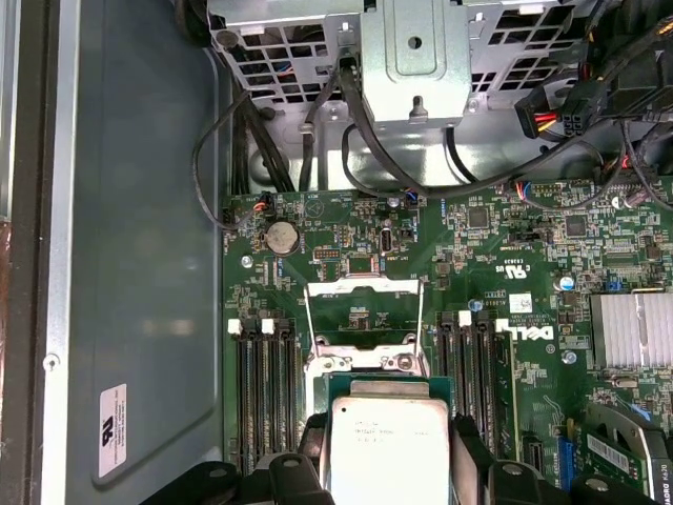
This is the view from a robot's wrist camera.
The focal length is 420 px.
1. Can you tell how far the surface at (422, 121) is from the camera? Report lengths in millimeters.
187 mm.
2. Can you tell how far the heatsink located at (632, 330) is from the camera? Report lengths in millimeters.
236 mm.
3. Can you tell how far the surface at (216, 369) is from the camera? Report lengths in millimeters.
256 mm.
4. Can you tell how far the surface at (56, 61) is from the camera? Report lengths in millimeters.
125 mm.
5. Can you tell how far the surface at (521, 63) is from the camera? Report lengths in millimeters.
237 mm.
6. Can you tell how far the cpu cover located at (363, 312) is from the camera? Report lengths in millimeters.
258 mm.
